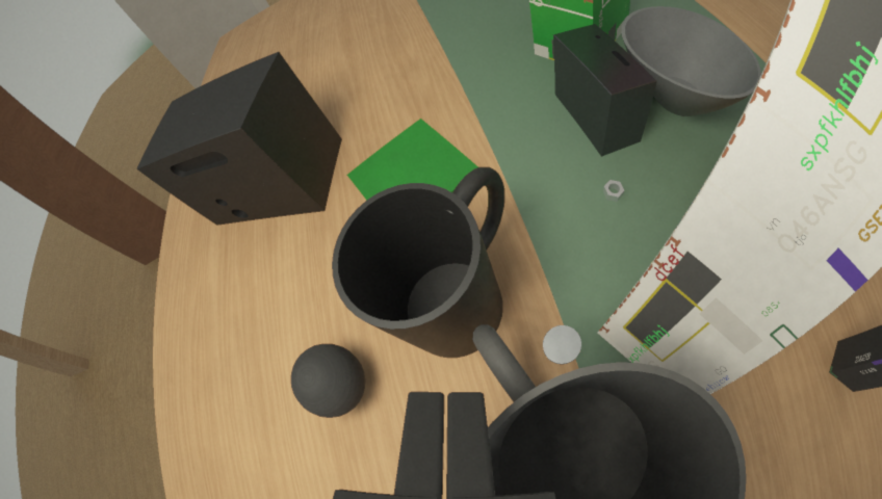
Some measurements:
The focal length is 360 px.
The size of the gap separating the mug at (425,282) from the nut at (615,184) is 79 millimeters.
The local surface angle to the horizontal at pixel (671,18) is 66°.
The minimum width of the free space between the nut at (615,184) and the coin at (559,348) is 94 millimeters.
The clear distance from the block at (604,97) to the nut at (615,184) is 26 millimeters.
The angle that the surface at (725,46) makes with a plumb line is 27°.
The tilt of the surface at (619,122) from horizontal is 90°.
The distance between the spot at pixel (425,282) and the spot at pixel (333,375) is 87 millimeters.
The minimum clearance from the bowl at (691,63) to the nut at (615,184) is 77 millimeters.
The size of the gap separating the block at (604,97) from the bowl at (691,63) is 6 millimeters.
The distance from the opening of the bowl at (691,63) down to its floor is 55 millimeters.
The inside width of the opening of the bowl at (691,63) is 113 millimeters.
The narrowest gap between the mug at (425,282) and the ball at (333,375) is 33 millimeters.
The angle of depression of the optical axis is 62°.
